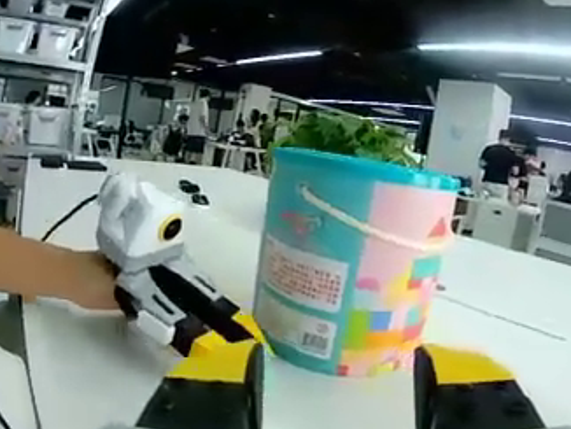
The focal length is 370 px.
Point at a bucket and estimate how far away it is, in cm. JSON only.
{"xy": [356, 237], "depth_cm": 30.4}
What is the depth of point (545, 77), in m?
4.498
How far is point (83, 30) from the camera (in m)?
1.993
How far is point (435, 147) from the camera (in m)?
5.744
